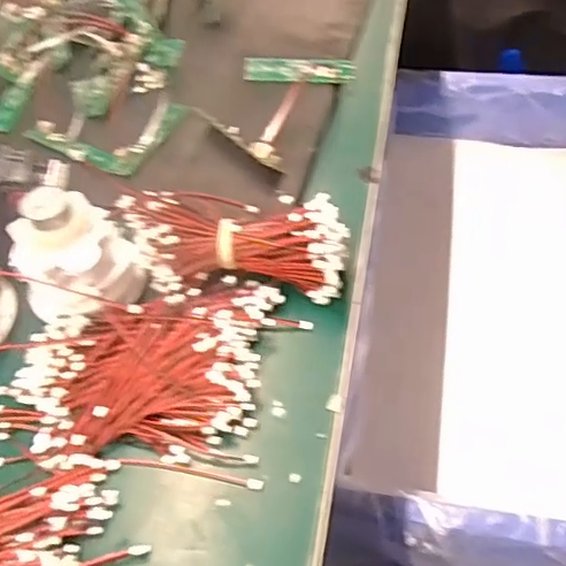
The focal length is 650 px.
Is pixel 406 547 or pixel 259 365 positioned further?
pixel 406 547

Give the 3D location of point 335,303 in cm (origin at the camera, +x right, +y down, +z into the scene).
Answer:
(3.2, 1.2, 39.5)

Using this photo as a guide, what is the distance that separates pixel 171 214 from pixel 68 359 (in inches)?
4.05

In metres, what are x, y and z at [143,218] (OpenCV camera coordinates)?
(-0.084, -0.039, 0.392)

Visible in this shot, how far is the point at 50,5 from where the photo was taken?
548mm

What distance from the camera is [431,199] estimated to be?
75.5 cm

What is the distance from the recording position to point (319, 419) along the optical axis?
1.171 ft

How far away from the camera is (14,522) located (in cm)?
31.3

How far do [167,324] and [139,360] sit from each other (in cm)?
2.7

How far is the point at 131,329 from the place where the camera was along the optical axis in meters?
0.37

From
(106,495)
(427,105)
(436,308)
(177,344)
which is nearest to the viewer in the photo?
(106,495)

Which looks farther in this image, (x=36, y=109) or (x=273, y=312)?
(x=36, y=109)

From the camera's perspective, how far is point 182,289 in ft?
1.28

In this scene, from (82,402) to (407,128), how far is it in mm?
557

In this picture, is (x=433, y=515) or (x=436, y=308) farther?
(x=436, y=308)

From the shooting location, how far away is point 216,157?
1.550 ft

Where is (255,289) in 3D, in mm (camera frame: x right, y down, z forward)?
(-17, 4, 396)

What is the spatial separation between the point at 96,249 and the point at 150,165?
124mm

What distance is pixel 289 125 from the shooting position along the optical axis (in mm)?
460

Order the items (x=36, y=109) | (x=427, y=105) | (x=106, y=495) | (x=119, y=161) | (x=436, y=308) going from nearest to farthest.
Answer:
1. (x=106, y=495)
2. (x=119, y=161)
3. (x=36, y=109)
4. (x=436, y=308)
5. (x=427, y=105)

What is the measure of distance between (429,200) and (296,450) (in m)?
0.47

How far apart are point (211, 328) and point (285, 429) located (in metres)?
0.07

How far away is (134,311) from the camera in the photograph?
1.222 feet
